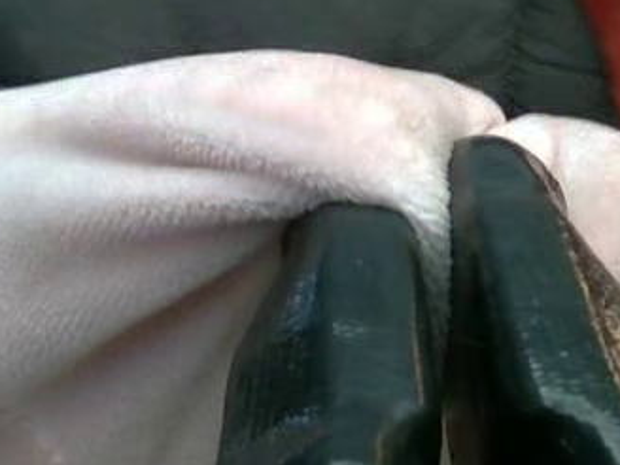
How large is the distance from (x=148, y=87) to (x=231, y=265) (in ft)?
0.08

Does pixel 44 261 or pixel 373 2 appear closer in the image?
pixel 44 261

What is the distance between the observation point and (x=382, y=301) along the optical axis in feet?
0.21

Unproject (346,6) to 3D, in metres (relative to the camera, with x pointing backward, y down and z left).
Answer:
(-0.876, -0.264, -0.043)

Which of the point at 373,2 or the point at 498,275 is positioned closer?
the point at 498,275

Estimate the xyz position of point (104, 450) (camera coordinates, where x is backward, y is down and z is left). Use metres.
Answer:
(-0.093, 0.026, 0.025)

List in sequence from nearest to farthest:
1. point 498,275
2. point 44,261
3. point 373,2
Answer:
point 498,275
point 44,261
point 373,2

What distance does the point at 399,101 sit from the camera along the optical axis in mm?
86

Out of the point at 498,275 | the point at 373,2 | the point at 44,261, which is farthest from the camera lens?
the point at 373,2

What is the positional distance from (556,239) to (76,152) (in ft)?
0.18

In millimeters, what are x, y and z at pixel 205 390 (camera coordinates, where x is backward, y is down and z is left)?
(-89, 18, 12)

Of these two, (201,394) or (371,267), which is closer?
(371,267)

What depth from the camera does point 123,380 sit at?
90 millimetres

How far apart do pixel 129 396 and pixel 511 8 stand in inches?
34.77

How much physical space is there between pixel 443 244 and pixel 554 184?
0.02m

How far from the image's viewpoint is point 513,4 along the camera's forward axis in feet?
2.91

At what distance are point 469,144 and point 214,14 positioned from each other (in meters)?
0.84

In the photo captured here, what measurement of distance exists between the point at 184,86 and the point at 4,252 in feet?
0.09

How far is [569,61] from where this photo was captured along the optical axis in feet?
2.88

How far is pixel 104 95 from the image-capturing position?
90mm

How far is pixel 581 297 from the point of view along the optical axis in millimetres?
63

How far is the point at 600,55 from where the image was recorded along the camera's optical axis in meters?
0.86

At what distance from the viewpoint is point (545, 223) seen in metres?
0.07
